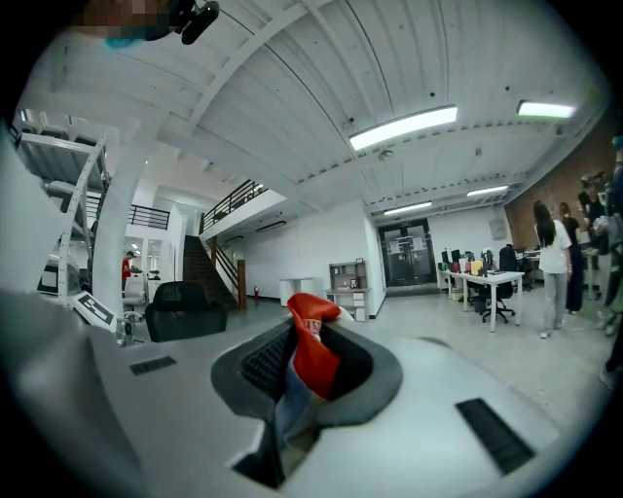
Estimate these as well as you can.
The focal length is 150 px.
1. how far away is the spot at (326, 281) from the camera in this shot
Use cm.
356 cm
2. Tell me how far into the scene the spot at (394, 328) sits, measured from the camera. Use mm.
2219 mm
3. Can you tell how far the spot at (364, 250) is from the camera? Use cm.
318 cm
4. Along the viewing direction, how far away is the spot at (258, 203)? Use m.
3.36 m
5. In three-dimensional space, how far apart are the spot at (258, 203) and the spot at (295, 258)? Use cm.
178 cm
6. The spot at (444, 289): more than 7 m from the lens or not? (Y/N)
N
